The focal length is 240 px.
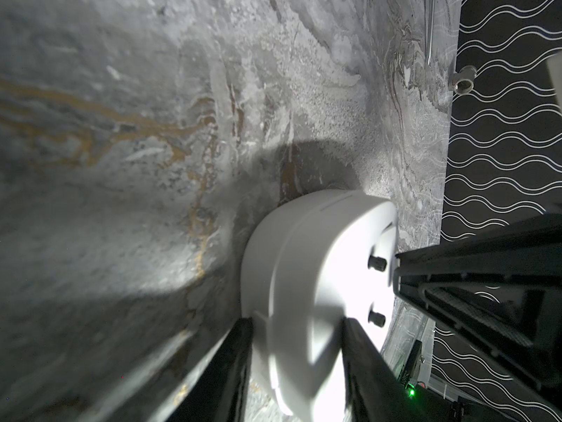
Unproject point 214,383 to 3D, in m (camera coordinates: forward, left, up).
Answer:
(0.066, 0.018, -0.043)

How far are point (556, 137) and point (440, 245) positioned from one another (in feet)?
1.65

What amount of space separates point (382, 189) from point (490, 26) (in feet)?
1.59

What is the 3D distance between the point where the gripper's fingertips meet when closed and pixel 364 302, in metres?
0.03

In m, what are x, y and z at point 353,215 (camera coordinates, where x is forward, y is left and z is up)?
(0.094, -0.030, -0.001)

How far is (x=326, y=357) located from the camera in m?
0.09

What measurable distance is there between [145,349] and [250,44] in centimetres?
10.0

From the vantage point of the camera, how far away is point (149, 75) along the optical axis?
0.211 feet

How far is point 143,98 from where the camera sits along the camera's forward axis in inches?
2.53

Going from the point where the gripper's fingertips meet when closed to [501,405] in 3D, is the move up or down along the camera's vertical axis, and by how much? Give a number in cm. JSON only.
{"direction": "down", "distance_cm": 40.0}

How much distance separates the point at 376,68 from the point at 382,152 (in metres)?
0.06

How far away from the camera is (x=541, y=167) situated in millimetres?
403

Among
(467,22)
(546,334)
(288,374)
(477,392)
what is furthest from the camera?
(477,392)

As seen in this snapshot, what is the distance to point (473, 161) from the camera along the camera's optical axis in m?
0.47

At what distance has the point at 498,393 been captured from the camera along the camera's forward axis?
0.56 m

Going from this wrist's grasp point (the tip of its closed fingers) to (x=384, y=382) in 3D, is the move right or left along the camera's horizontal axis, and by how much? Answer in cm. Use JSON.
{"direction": "right", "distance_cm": 2.0}

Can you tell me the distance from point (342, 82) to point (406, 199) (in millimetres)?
172

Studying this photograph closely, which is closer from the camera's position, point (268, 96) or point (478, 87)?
point (268, 96)

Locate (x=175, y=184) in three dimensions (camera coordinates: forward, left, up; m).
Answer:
(0.074, 0.032, 0.008)

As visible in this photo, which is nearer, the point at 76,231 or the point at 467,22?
the point at 76,231

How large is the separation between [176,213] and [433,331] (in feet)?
2.37

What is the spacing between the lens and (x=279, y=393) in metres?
0.09

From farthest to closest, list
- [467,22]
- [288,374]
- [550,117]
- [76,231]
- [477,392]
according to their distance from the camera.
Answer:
[477,392], [467,22], [550,117], [288,374], [76,231]

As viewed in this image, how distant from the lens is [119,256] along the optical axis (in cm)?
6.7

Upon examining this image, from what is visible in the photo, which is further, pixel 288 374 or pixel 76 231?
pixel 288 374

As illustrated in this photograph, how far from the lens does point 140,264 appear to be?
70 millimetres

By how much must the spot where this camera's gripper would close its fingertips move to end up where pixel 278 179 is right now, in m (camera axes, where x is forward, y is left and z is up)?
(0.007, 0.008, 0.059)
